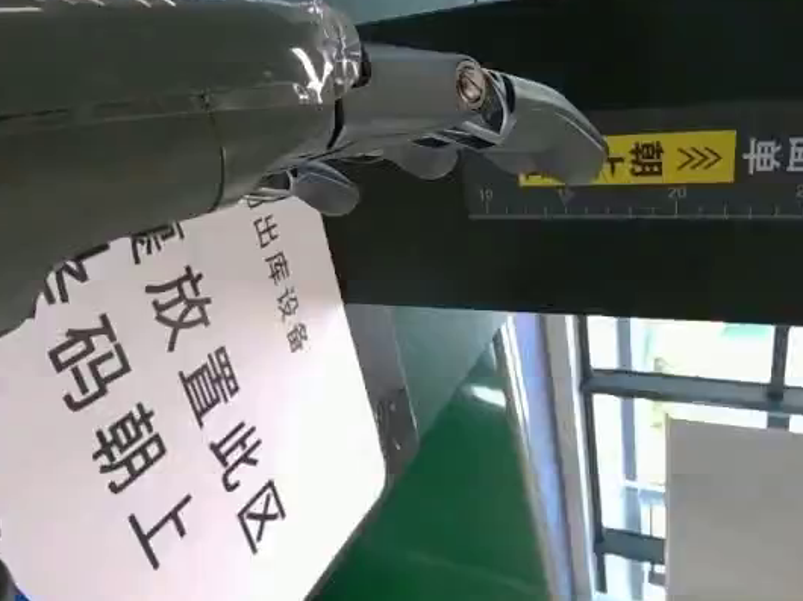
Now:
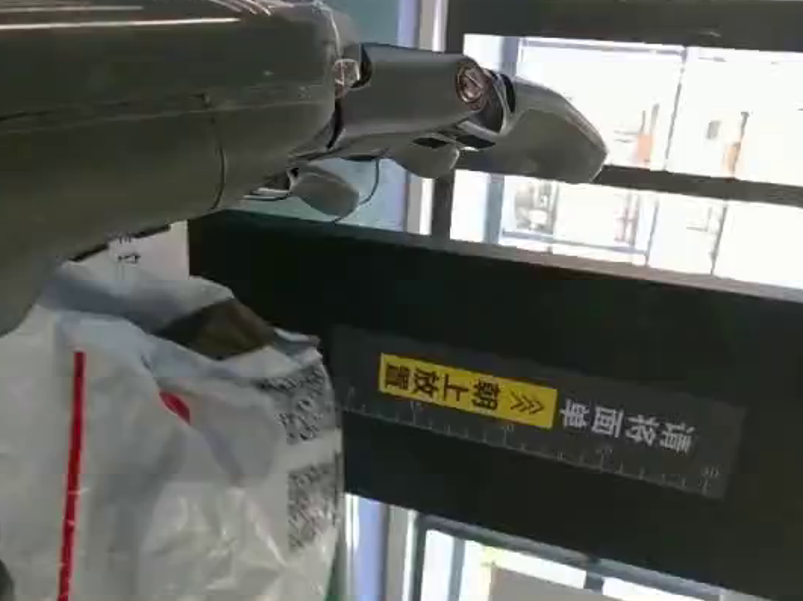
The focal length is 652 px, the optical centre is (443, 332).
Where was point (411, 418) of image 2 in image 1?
[561, 209]
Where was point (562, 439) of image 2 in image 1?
[750, 191]
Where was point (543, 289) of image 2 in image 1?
[701, 1]
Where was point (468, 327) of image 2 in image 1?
[613, 79]
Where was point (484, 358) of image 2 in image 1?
[638, 113]
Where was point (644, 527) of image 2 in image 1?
out of view
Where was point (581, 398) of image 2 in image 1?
[768, 134]
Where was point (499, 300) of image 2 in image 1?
[646, 33]
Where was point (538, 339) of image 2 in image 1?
[704, 70]
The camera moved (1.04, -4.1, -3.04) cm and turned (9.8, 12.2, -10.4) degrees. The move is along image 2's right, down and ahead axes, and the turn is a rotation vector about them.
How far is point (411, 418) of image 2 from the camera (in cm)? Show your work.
Match in image 1: (561, 209)
Lens distortion: small
With the camera's turn undone = (561, 209) rotated by (-9.8, -12.2, 10.4) degrees = (430, 333)
Parallax in y = 333 - 418 = -85 px
Pixels from centre = 333 - 332 = 1 px
Depth = (focal length · move down - pixels from centre · move ahead) / parallax = (652 · (-4.1) - 1 · (-3.04)) / (-85) = (-2673.2 - (-3.04)) / (-85) = -2670.16 / (-85) = 31.4 cm
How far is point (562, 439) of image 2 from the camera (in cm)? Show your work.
Match in image 1: (750, 191)
Lens distortion: small
With the camera's turn undone = (750, 191) rotated by (-9.8, -12.2, 10.4) degrees = (599, 351)
Parallax in y = 351 - 439 = -88 px
Pixels from centre = 351 - 332 = 19 px
Depth = (focal length · move down - pixels from centre · move ahead) / parallax = (652 · (-4.1) - 19 · (-3.04)) / (-88) = (-2673.2 - (-57.76)) / (-88) = -2615.44 / (-88) = 29.7 cm
